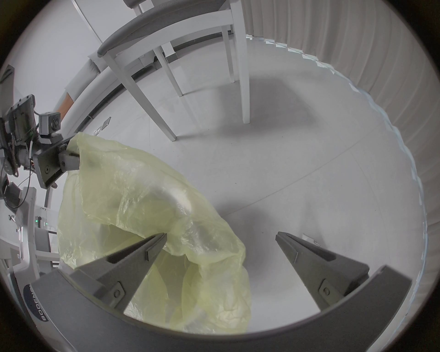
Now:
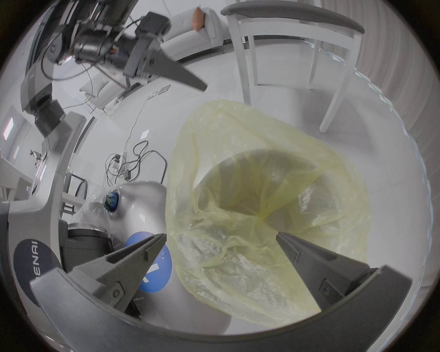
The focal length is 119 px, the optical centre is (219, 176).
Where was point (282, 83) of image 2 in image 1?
[206, 86]
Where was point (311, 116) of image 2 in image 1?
[234, 111]
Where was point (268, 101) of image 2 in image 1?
[190, 110]
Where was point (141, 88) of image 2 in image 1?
[88, 125]
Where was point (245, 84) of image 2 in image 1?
[148, 108]
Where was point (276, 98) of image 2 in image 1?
[199, 104]
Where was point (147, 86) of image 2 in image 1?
[93, 122]
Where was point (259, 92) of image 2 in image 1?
[183, 102]
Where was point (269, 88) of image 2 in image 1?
[193, 95]
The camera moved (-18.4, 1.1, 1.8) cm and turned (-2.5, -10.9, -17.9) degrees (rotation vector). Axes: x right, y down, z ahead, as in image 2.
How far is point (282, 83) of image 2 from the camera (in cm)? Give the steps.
In image 1: (206, 86)
Lens distortion: too large to triangulate
Depth ≈ 57.6 cm
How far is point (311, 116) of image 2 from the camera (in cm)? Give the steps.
In image 1: (234, 111)
Lens distortion: too large to triangulate
Depth ≈ 43.6 cm
